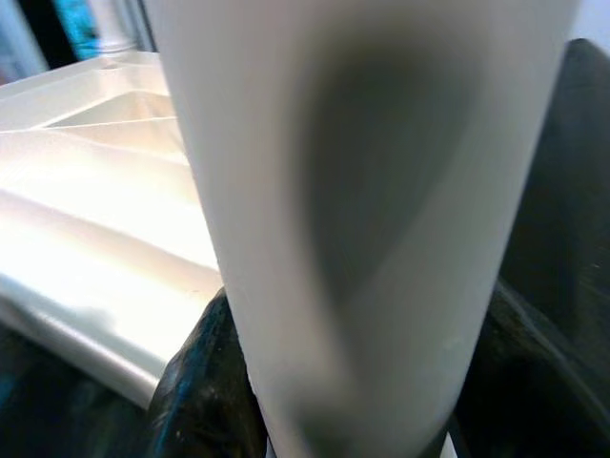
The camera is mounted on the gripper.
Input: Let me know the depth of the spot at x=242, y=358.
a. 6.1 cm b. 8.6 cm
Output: a. 6.1 cm
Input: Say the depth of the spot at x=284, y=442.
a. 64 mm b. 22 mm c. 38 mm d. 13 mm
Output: a. 64 mm
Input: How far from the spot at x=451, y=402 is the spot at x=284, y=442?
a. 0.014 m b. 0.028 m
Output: b. 0.028 m
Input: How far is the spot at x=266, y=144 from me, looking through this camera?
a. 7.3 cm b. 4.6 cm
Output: b. 4.6 cm
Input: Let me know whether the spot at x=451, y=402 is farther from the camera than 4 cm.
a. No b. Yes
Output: b. Yes
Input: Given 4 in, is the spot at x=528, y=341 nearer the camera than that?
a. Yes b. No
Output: a. Yes
